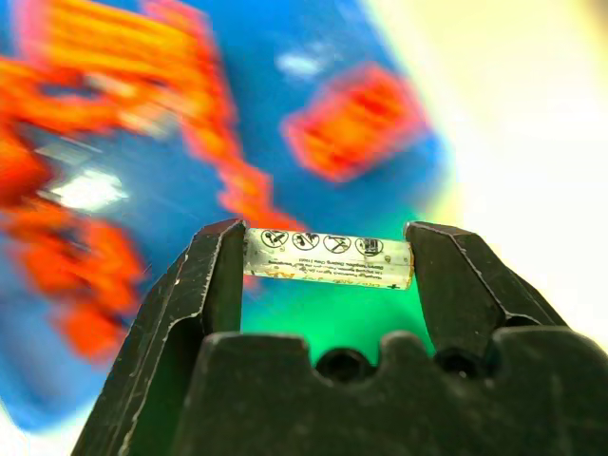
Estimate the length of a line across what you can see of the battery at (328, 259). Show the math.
Physical span: about 1.3 cm
Opposite edges: (326, 282), (331, 234)
Span in the image = sqrt((331 - 326)^2 + (282 - 234)^2) = 48 px
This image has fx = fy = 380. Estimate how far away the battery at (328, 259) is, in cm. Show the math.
Distance = focal length * physical span / span in the image = 380 * 1.3 / 48 = 10.3 cm
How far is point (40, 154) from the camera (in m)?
0.190
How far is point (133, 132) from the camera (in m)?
0.200
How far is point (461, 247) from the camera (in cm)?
7.6
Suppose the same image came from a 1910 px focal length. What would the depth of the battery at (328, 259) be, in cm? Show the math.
Distance = focal length * physical span / span in the image = 1910 * 1.3 / 48 = 51.7 cm
